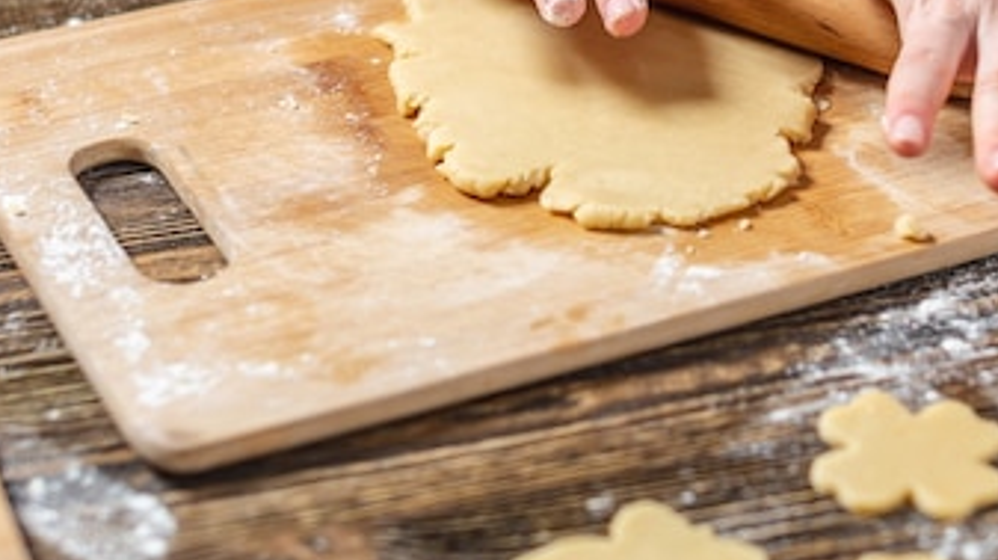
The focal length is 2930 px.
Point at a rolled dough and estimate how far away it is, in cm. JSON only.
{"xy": [596, 108], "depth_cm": 99.3}
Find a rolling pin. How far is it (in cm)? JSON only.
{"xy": [830, 16], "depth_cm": 101.5}
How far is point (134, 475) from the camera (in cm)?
85.2
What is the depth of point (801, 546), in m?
0.826
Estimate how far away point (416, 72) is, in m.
0.998
